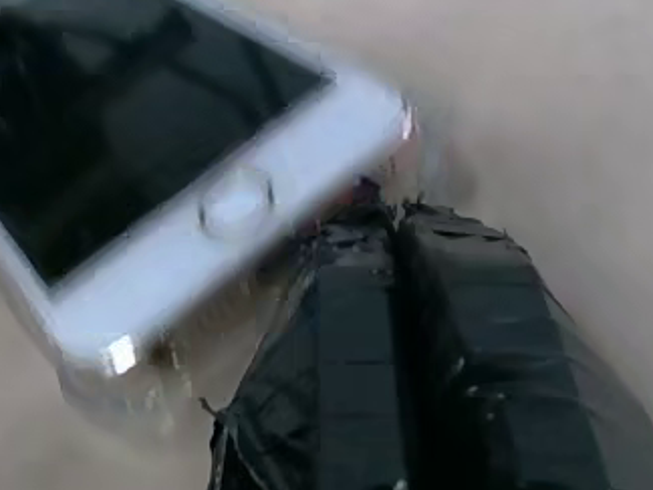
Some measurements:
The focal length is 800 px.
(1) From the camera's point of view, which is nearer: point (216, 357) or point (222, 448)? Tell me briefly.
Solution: Looks like point (222, 448).
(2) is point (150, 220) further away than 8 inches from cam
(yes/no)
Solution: No
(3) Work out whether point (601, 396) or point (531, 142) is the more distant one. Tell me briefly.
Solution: I think point (531, 142).
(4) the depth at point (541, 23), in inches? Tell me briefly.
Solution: It's roughly 5.1 inches from the lens.
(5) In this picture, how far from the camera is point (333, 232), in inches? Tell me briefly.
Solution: 3.6 inches.
